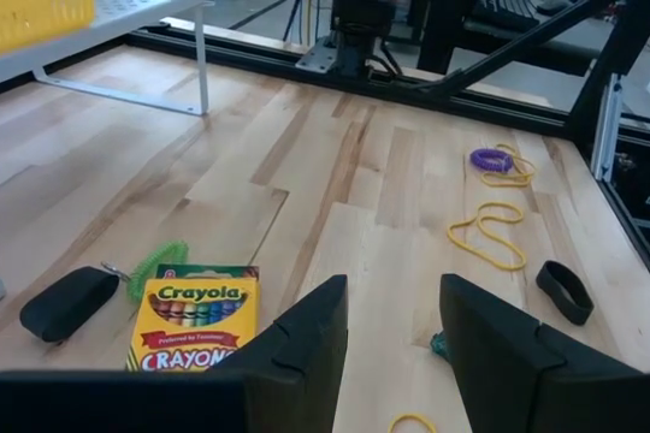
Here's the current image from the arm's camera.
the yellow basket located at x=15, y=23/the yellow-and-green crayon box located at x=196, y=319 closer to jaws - the yellow-and-green crayon box
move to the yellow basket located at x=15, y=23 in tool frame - 205 mm to the left; 85 mm up; 144 mm forward
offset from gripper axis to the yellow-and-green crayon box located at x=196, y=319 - 114 mm to the left; 86 mm down
